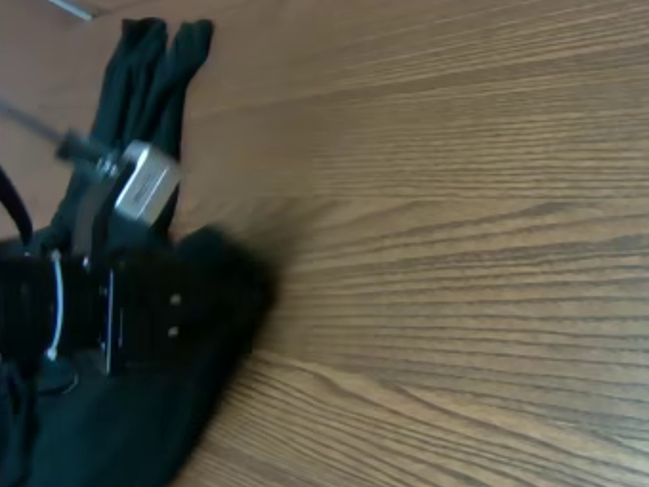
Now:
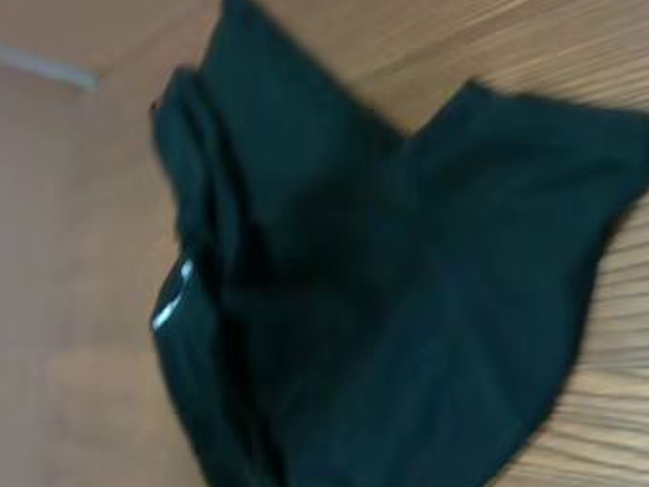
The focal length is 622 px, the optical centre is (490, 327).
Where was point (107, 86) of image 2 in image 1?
[106, 29]
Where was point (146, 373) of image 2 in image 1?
hidden
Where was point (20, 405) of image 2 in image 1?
out of view
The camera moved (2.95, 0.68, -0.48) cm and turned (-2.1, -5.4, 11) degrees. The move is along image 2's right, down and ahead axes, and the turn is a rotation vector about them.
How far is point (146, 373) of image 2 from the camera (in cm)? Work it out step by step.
In image 1: hidden, so can't triangulate
Depth by eye: about 64.2 cm
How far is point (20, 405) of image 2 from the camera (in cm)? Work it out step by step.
In image 1: out of view, so can't triangulate
Depth by eye: about 85.1 cm
